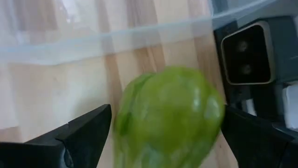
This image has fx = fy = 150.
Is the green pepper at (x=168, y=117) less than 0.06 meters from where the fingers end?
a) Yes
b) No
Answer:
a
